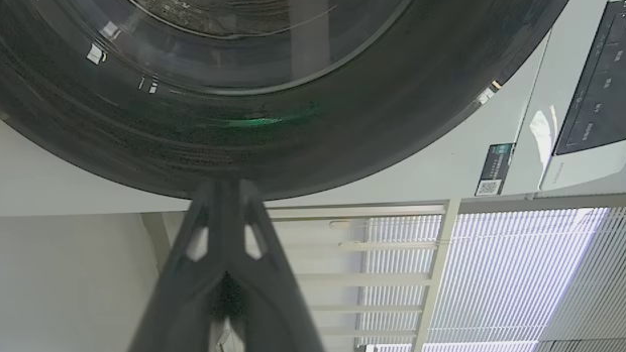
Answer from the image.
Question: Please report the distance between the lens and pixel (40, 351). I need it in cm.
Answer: Roughly 92.3 cm from the viewpoint.

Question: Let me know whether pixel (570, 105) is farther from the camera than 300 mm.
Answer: yes

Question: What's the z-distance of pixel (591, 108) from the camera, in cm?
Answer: 47.3 cm from the camera.

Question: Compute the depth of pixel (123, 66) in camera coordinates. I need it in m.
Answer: Estimated at 0.378 m.

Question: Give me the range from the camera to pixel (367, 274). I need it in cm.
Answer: 198.9 cm from the camera.

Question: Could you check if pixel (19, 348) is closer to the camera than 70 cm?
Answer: no

